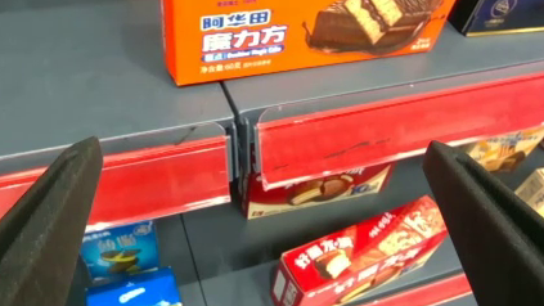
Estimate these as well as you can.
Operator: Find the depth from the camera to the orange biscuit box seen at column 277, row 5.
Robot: 22.4 centimeters
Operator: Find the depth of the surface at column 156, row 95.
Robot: 23.7 centimeters
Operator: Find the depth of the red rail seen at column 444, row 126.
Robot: 28.3 centimeters
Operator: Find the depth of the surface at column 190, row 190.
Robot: 23.4 centimeters
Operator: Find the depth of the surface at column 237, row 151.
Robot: 23.9 centimeters
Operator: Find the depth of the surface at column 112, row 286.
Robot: 44.1 centimeters
